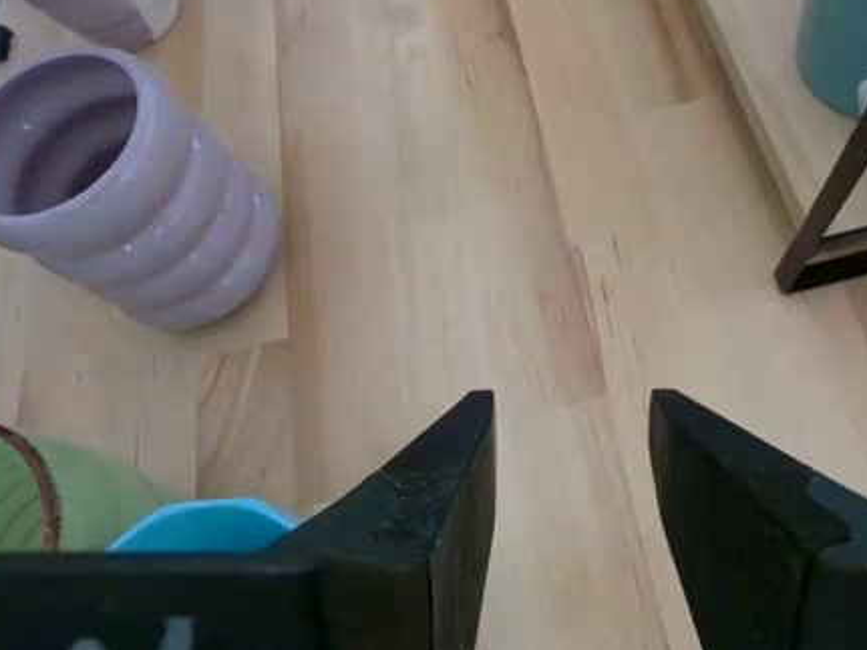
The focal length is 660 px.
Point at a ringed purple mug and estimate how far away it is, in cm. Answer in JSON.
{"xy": [73, 127], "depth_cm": 26.9}
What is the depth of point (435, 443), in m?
0.084
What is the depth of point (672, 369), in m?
0.281
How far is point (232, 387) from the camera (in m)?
0.304
